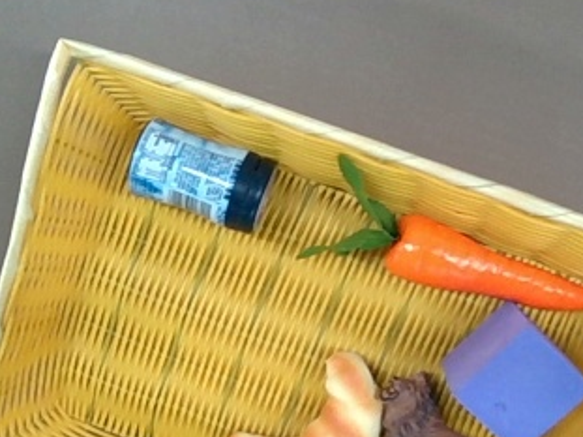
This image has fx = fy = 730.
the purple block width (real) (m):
0.075
